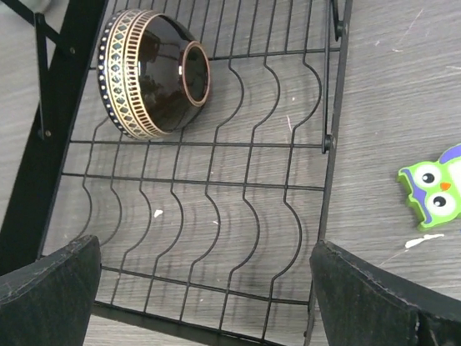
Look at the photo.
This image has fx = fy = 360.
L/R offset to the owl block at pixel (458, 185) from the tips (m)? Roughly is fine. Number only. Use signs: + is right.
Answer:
0.18
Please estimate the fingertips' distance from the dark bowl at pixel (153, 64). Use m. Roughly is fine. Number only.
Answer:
0.18
